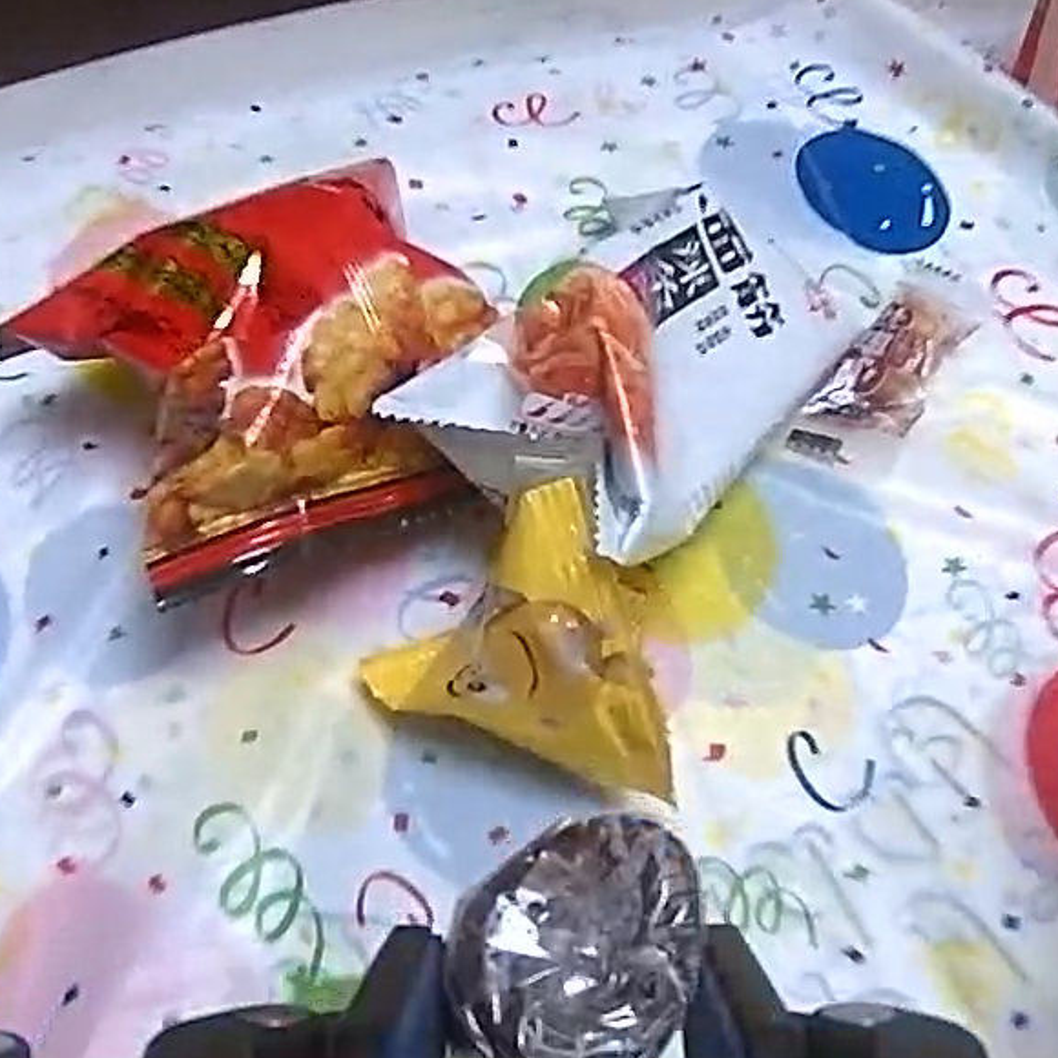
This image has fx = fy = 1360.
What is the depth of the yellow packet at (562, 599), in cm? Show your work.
Physical size ≈ 4.5 cm
Edges: (510, 745), (592, 517)
Size in pixels = √((592 - 510)² + (745 - 517)²) = 242 px
Depth = focal length × physical size / size in pixels = 1360 × 4.5 / 242 = 25.3 cm
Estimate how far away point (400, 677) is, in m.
0.267
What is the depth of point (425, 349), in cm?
26.4
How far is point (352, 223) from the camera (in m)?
0.262
